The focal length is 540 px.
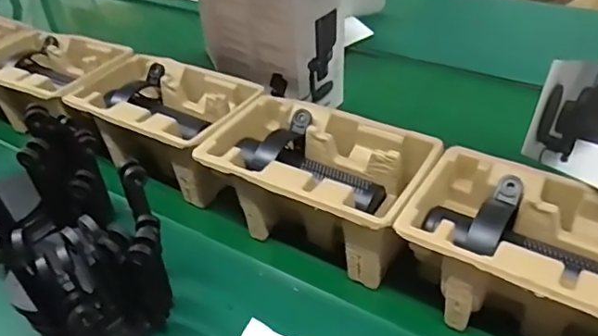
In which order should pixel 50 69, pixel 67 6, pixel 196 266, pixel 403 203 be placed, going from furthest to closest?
pixel 67 6, pixel 50 69, pixel 196 266, pixel 403 203

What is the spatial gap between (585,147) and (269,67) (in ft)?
1.274

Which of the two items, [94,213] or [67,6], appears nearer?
[94,213]

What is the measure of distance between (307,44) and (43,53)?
16.01 inches

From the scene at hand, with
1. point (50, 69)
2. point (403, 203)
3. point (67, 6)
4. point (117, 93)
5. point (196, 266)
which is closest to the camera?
point (403, 203)

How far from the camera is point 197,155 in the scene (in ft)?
1.835

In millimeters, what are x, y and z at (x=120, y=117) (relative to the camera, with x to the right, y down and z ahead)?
(-210, -60, 631)

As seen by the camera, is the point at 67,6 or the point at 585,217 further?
the point at 67,6

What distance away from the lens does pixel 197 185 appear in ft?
2.047

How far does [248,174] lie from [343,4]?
1.915 ft

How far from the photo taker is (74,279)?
1.360 feet

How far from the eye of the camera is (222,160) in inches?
21.61

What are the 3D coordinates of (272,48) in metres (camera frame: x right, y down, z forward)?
(-0.035, -0.155, 0.697)

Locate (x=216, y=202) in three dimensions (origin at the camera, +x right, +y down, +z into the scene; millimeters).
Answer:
(-101, 42, 660)

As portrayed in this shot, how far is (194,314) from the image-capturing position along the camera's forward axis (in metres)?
0.526

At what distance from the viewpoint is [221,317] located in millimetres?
530

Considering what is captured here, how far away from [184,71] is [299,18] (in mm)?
172

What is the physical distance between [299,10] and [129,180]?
1.028 feet

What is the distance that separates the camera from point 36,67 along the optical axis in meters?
0.793

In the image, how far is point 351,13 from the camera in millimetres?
1017

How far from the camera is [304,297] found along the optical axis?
0.540m

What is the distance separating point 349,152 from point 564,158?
0.711 ft
